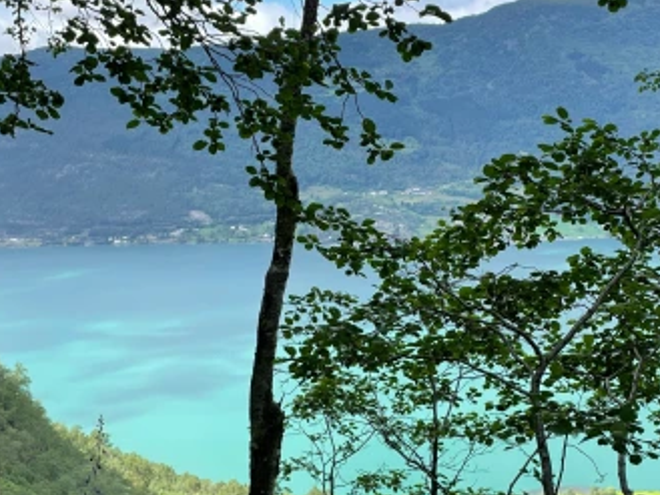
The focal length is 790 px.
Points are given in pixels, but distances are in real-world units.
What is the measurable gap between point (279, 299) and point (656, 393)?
320cm

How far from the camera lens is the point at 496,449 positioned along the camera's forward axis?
24.2ft

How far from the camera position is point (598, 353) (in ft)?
13.0

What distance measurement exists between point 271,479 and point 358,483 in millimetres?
3187

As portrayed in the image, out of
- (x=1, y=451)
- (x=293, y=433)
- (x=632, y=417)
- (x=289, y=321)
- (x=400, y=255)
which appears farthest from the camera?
(x=1, y=451)

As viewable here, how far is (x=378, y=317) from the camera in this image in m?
5.34

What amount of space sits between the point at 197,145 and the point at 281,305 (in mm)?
2887

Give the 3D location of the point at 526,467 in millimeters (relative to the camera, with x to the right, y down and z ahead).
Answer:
(1020, 1140, 3964)

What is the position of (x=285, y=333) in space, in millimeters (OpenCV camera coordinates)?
(-342, 716, 6557)

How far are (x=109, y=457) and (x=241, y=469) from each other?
1392 centimetres

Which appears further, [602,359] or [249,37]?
[602,359]

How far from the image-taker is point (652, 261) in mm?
6006

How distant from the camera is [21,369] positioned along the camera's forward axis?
2766 inches

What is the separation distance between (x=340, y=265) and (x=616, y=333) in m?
2.14

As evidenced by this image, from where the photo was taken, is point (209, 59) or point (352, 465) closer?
point (209, 59)

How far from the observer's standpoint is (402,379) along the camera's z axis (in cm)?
789

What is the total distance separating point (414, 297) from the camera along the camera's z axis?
4.78 m

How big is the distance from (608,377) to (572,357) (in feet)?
0.97

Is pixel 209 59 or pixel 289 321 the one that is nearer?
pixel 209 59

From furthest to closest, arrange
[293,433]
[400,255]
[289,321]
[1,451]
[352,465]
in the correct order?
1. [1,451]
2. [352,465]
3. [293,433]
4. [289,321]
5. [400,255]

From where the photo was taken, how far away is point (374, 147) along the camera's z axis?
3694 millimetres

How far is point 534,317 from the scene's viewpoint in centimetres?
499

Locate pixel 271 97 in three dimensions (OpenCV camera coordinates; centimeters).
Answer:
(-24, -64, 346)
